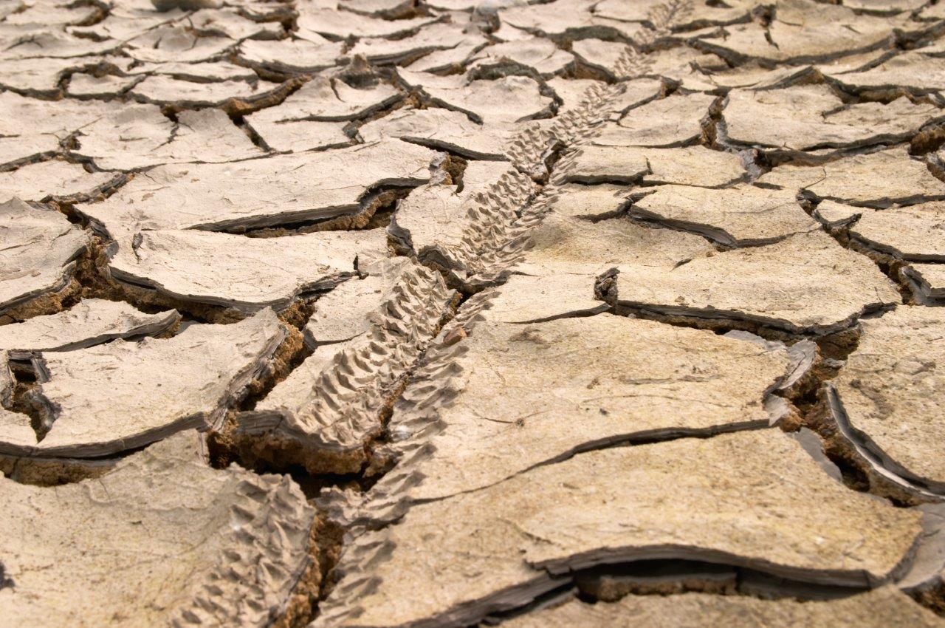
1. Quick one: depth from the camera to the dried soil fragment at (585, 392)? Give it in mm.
610 millimetres.
